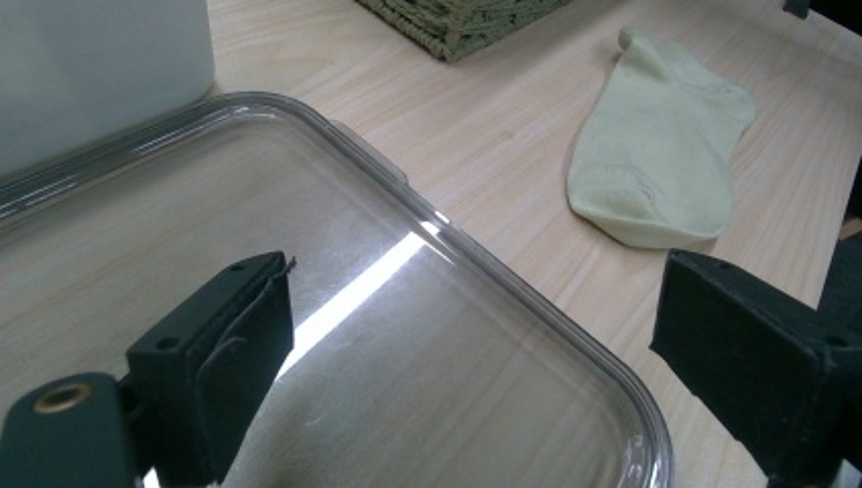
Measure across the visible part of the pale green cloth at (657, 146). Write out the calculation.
True span: about 8.1 cm
Edge pixels: (586, 122), (728, 170)
Span in pixels = sqrt((728 - 586)^2 + (170 - 122)^2) = 150 px
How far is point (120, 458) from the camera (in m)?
0.047
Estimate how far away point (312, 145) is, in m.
0.176
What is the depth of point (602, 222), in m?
0.187
